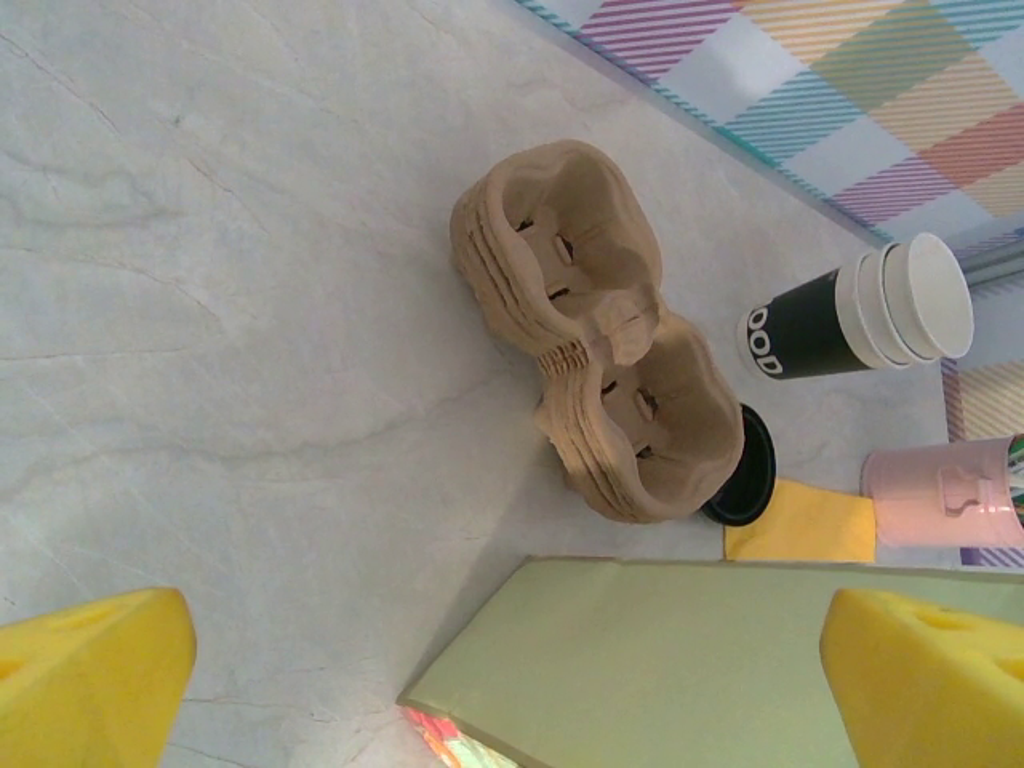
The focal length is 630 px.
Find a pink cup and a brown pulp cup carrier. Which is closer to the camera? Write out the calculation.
Pink cup: at (940, 495), depth ≈ 52.4 cm
Brown pulp cup carrier: at (552, 236), depth ≈ 38.1 cm
Comparison: 38.1 < 52.4
Answer: brown pulp cup carrier
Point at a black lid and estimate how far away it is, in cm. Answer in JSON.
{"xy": [741, 500], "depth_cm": 45.9}
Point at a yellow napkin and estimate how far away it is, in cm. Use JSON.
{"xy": [808, 524], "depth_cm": 52.0}
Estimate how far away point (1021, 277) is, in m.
0.74
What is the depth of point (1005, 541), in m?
0.50
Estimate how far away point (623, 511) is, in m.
0.34
